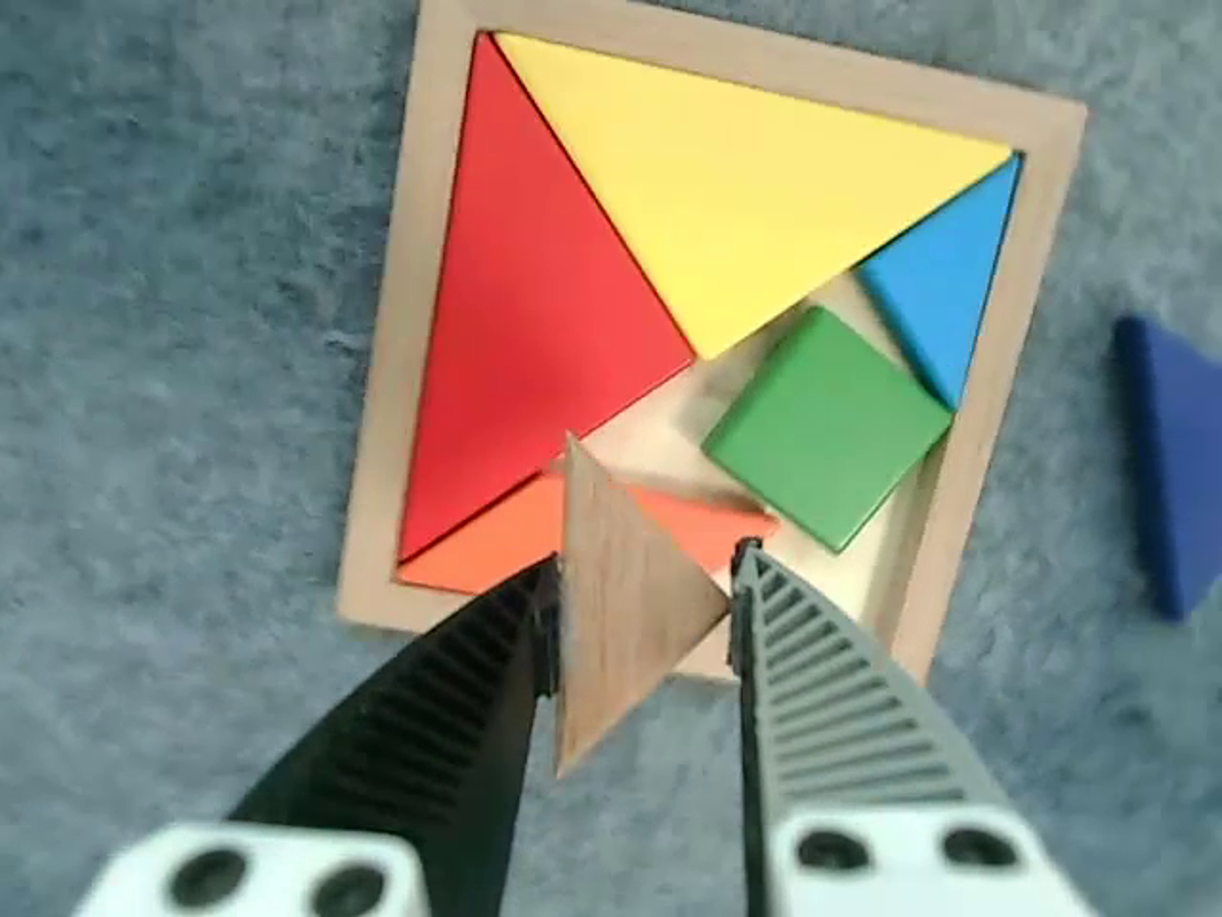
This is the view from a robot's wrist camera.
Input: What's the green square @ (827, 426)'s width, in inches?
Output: The green square @ (827, 426): about 1.4 in.
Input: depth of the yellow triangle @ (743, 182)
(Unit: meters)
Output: About 0.156 m from the camera.
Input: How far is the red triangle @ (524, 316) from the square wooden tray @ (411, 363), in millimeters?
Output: I get 23 mm.
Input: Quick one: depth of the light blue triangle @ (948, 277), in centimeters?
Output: It's 16.3 cm away.
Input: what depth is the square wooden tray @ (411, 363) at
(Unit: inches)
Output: Estimated at 6.3 in.
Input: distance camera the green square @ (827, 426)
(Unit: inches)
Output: About 6.5 in from the camera.
